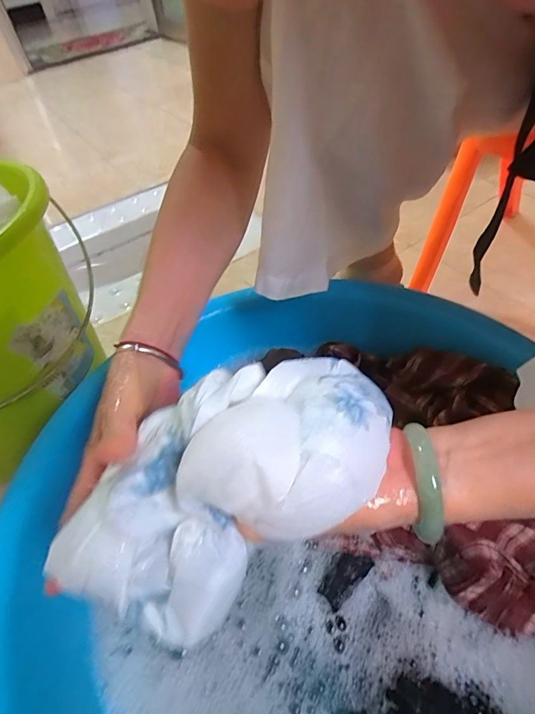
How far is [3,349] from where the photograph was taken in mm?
386

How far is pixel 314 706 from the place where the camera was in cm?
29.6

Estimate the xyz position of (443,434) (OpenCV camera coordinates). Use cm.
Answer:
(10.4, 4.5, 23.6)

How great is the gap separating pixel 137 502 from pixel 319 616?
0.673 feet

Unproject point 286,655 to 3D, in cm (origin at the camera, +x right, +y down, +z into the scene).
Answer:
(1.5, 23.6, 31.6)

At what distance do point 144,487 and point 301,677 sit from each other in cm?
21.3

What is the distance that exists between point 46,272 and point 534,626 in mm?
527

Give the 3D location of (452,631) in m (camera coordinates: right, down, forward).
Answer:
(0.143, 0.213, 0.311)

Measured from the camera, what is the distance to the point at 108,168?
115.5cm

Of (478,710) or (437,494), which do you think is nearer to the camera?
(437,494)

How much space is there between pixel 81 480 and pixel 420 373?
12.79 inches

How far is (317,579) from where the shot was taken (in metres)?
0.34

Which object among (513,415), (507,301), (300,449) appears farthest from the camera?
(507,301)

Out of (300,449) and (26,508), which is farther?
(26,508)

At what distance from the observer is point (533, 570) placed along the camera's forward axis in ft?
1.02

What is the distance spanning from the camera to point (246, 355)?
0.49 metres

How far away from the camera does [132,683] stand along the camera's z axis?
12.28 inches

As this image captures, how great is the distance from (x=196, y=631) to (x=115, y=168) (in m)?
1.24

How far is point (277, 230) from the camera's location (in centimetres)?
33.2

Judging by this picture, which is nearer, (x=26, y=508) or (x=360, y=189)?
(x=26, y=508)

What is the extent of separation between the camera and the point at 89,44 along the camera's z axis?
6.792ft

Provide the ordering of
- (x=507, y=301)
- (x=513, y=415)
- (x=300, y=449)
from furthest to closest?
(x=507, y=301)
(x=513, y=415)
(x=300, y=449)

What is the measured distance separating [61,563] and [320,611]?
0.22 m
